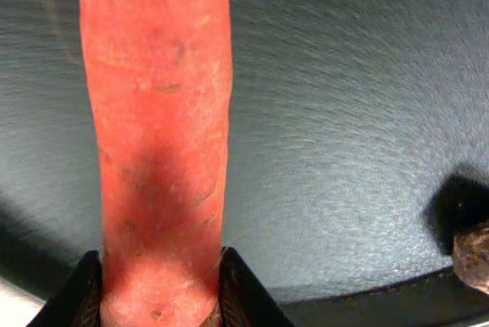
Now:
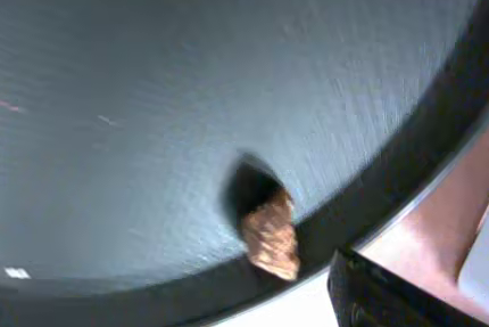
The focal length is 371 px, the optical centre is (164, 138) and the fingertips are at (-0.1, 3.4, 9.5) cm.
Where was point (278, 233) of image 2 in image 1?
out of view
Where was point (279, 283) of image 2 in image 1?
out of view
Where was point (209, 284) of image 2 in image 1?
[403, 300]
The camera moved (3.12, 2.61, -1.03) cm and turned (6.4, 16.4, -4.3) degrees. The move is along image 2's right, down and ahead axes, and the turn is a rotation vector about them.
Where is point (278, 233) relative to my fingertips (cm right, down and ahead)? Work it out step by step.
In image 1: out of view, so can't triangulate
Estimated depth: about 18.7 cm
Right of the camera = (x - centre x) * depth / focal length = (278 - 164) * 18.7 / 371 = 5.7 cm
Down from the camera = (y - centre y) * depth / focal length = (233 - 138) * 18.7 / 371 = 4.8 cm
From the fingertips = (right, down, depth) - fingertips = (5.7, 4.8, 18.7) - (-0.1, 3.4, 9.5) = (5.8, 1.4, 9.2) cm
Is that point where the fingertips would close? no
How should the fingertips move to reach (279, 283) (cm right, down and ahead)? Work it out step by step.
In image 1: out of view, so can't triangulate
Estimated depth: about 20.1 cm
Right of the camera = (x - centre x) * depth / focal length = (279 - 164) * 20.1 / 371 = 6.2 cm
Down from the camera = (y - centre y) * depth / focal length = (283 - 138) * 20.1 / 371 = 7.9 cm
From the fingertips = (right, down, depth) - fingertips = (6.2, 7.9, 20.1) - (-0.1, 3.4, 9.5) = (6.3, 4.5, 10.6) cm
Is that point where the fingertips would close? no
